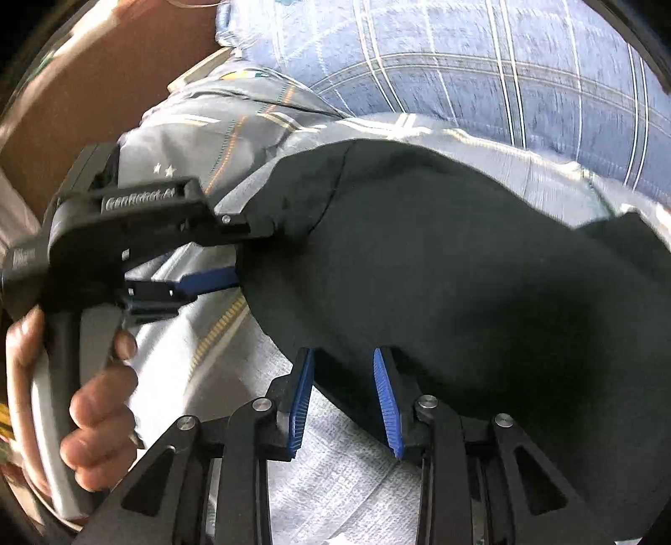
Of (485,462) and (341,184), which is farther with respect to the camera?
(341,184)

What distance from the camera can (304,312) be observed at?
5.90 inches

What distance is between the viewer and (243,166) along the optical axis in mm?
278

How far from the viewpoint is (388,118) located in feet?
0.871

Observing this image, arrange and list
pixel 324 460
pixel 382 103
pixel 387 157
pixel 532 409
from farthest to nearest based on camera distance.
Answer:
pixel 382 103 → pixel 387 157 → pixel 324 460 → pixel 532 409

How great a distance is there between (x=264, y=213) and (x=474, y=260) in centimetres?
14.2

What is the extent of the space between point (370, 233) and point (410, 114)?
22.4cm

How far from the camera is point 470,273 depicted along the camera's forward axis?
118 mm

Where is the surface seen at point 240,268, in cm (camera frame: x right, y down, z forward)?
(-7.5, -1.5, 18.3)

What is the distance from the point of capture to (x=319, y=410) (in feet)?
0.426

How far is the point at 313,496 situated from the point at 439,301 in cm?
12.6

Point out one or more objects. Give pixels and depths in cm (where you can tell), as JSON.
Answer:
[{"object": "sheet", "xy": [335, 470], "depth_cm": 11.0}, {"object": "pants", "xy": [461, 273], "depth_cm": 12.0}, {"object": "brown board", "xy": [104, 84]}]

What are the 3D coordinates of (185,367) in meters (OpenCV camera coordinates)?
(-0.129, 0.066, 0.178)

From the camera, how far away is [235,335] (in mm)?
175

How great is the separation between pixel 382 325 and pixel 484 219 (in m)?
0.083

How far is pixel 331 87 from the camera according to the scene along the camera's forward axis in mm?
282

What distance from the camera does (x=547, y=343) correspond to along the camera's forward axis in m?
0.091

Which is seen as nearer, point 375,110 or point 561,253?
point 561,253
